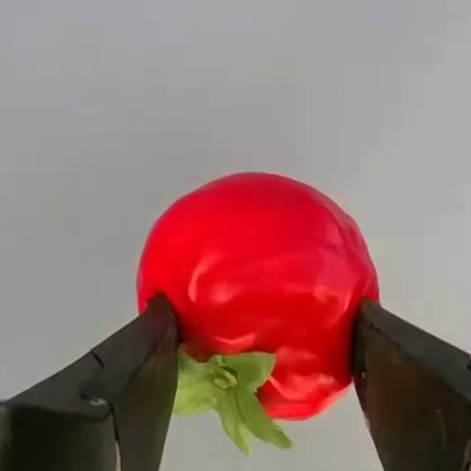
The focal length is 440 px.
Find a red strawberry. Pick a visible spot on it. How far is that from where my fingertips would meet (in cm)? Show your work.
Where the fingertips would meet: at (253, 322), depth ≈ 11.0 cm
Red strawberry: at (259, 291), depth ≈ 9.0 cm
Forward = object depth - fingertip depth = 9.0 - 11.0 = -2.0 cm
Right of the fingertips ≈ -0.1 cm
Down from the fingertips ≈ -1.0 cm
Total distance = √(forward² + right² + down²) = √((-2.0)² + (-0.1)² + (-1.0)²) = 2.2 cm
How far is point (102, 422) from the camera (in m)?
0.061
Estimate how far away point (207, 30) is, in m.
0.180
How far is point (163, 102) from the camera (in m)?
0.185
